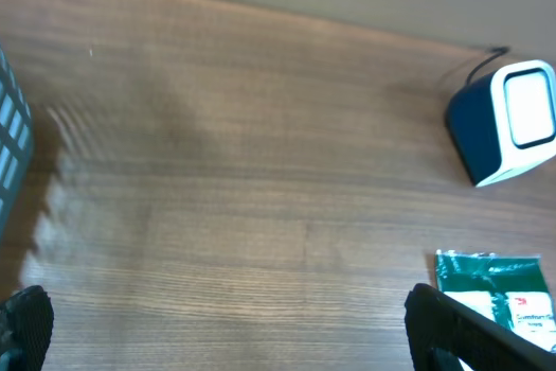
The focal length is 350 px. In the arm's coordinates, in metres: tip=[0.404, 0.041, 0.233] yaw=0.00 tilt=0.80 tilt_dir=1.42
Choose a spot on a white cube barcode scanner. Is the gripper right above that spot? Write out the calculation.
White cube barcode scanner: at (503, 115)
Where the gripper would land: (188, 303)
Gap right in the picture ≈ 0.321 m
Gap up in the picture ≈ 0.191 m
Picture right, in the arm's axes = (cos(yaw), sin(yaw)) = (cos(0.00), sin(0.00)) = (1.000, 0.000)
Picture up, in the arm's axes = (-sin(yaw), cos(yaw)) = (0.000, 1.000)
Move = gap right · picture right + gap up · picture up = 0.321 · (1.000, 0.000) + 0.191 · (0.000, 1.000) = (0.321, 0.191) m
New position = tip + move = (0.404, 0.041) + (0.321, 0.191) = (0.725, 0.232) m
Length of the move = √(0.321² + 0.191²) = 0.374 m
Lined up (within 0.02 m)? 0.374 ≥ 0.02, so no
